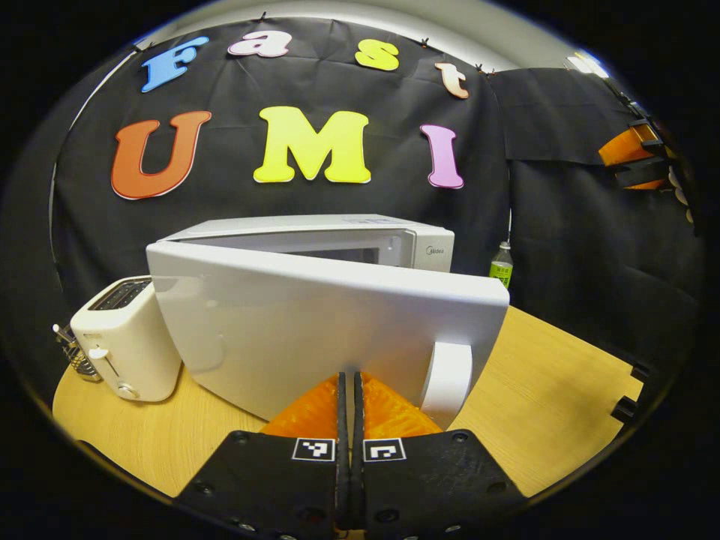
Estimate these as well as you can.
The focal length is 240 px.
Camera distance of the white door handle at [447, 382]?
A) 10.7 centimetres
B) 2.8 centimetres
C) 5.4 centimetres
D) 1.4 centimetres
A)
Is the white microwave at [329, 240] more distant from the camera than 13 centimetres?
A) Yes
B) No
A)
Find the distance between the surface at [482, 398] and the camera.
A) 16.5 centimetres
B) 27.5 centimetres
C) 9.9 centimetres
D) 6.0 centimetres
B)
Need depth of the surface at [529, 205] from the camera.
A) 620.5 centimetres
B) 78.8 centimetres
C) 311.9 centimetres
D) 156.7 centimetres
B)
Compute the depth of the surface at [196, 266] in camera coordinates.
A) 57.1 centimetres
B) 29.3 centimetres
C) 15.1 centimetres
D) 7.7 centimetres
C)
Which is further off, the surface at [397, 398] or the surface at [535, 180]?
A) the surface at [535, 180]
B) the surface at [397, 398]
A)
